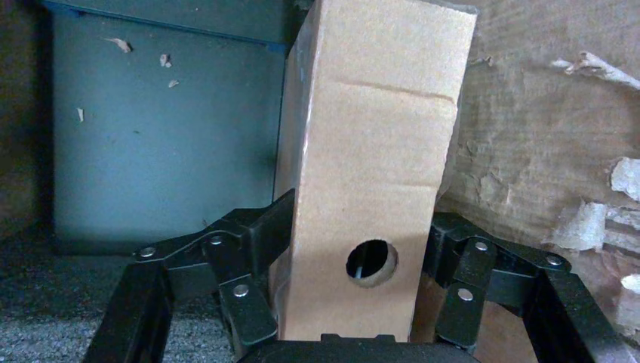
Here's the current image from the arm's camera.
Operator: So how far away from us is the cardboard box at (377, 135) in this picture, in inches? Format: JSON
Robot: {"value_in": 4.4}
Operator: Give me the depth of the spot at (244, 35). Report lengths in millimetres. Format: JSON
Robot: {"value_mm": 259}
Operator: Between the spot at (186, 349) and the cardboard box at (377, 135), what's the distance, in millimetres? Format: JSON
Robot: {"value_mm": 157}
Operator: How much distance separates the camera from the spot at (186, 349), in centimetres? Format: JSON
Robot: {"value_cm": 18.0}
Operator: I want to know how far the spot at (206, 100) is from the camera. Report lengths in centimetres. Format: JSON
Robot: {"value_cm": 26.8}
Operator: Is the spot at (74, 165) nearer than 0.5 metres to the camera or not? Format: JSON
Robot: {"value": true}
